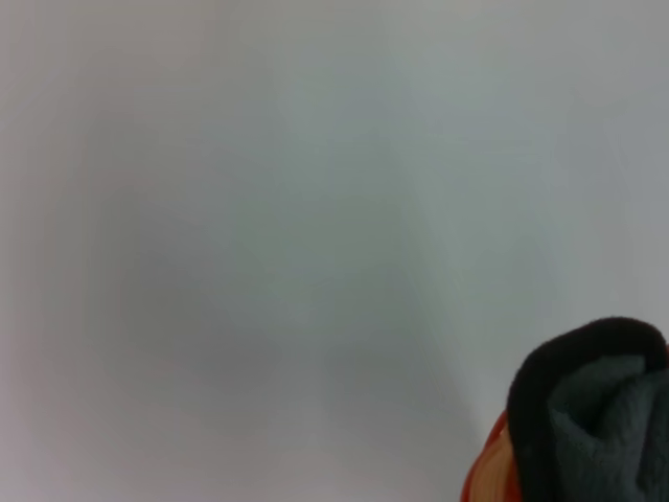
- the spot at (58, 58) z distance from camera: 0.283 m
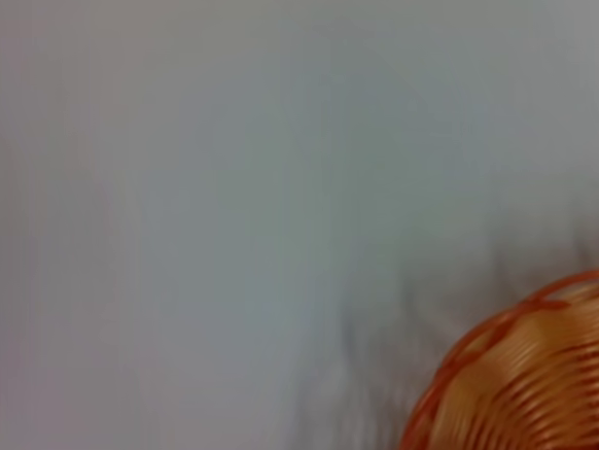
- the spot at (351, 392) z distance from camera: 0.197 m
